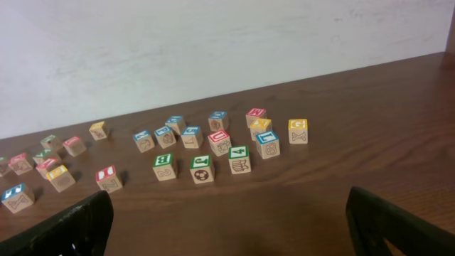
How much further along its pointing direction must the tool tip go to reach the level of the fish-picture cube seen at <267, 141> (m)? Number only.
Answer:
0.244
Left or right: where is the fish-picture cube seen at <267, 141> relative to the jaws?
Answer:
right
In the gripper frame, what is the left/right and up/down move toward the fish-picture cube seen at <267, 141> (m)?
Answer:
right: 0.064 / down: 0.098
